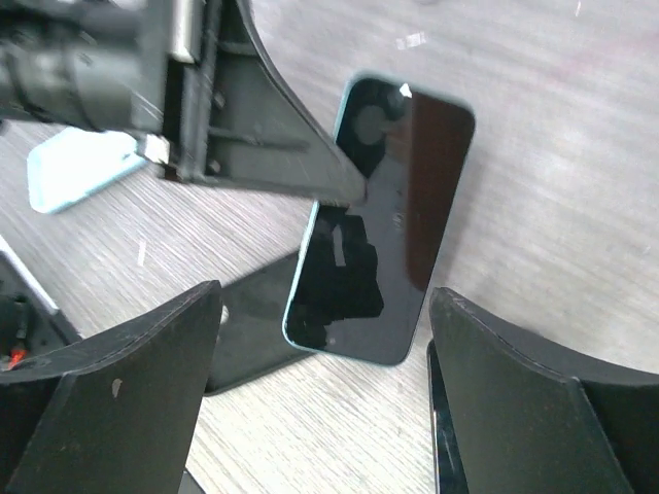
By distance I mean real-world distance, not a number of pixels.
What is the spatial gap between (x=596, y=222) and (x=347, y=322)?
16.5 cm

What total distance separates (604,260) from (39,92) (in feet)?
1.001

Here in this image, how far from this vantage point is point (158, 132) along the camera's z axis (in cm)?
16.3

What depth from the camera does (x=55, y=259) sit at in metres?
0.409

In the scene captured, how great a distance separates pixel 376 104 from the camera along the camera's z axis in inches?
7.91

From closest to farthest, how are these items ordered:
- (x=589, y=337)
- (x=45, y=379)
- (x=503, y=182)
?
(x=45, y=379), (x=589, y=337), (x=503, y=182)

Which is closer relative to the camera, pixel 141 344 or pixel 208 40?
pixel 141 344

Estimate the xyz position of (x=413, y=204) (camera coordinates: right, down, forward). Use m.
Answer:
(0.043, -0.022, 0.209)

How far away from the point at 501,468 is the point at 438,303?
0.060 meters

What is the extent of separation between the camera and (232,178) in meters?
0.186

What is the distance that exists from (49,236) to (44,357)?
1.360 ft

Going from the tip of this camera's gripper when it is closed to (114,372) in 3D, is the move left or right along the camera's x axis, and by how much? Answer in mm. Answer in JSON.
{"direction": "left", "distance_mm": 40}

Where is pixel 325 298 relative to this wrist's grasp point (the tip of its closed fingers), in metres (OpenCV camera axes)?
(0.000, 0.010, 0.064)

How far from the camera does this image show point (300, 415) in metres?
0.287

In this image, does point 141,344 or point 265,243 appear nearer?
point 141,344

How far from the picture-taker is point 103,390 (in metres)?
0.074

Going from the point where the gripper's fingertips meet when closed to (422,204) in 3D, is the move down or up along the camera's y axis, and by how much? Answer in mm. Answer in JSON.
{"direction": "up", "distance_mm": 40}

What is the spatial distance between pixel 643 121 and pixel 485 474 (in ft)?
0.816

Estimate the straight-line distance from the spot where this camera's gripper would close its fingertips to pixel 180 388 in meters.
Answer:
0.058

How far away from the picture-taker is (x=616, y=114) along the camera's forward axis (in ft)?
0.817

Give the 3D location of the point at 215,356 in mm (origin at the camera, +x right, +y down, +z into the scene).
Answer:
(-91, 87, 317)

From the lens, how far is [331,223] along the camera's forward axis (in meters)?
0.211

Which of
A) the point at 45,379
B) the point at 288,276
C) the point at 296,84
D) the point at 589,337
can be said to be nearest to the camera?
the point at 45,379

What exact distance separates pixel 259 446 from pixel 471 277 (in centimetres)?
19.3

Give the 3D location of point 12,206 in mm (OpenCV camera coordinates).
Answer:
(-359, -45, 450)

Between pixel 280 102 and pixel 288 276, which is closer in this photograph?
pixel 280 102

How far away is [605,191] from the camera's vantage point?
9.59 inches
